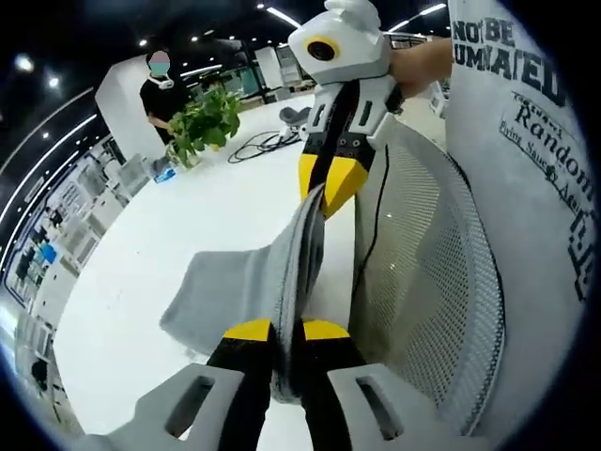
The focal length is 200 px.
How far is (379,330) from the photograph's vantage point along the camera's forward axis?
207mm

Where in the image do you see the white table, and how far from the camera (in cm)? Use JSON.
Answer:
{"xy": [141, 245], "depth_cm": 49.5}

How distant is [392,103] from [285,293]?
166 mm

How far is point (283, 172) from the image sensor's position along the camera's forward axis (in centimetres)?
54.3

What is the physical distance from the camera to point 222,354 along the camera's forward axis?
0.07m

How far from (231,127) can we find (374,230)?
0.66 metres

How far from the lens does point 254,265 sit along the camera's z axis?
0.31 metres

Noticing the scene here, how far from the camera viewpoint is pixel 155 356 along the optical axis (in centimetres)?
23.7

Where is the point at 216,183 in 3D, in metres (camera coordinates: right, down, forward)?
(-0.260, -0.149, 0.614)

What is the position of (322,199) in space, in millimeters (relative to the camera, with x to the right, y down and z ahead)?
(21, -22, 152)

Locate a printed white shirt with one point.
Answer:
[526,122]

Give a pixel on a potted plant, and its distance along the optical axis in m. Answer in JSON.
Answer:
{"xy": [203, 117], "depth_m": 0.622}

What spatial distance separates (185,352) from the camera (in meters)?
0.24

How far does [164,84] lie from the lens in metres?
1.11

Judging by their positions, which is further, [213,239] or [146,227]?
[146,227]

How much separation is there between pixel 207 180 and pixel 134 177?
2.41 metres

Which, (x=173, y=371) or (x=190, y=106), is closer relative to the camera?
(x=173, y=371)

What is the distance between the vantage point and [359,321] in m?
0.23

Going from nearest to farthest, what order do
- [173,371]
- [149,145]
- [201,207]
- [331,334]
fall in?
[331,334] < [173,371] < [201,207] < [149,145]

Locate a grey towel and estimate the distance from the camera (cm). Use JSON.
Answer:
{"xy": [239, 282], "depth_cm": 29.9}

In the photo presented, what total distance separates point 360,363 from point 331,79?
212 millimetres
